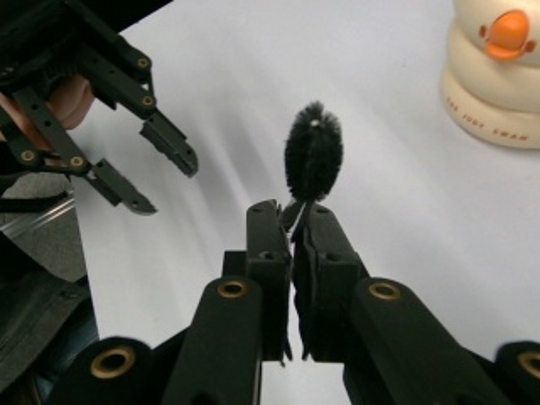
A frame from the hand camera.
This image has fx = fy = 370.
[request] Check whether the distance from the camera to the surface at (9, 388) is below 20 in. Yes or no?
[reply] Yes.
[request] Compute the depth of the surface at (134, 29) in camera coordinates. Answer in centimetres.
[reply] 45 cm.
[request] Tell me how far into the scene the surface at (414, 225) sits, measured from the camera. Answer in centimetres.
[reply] 23 cm.
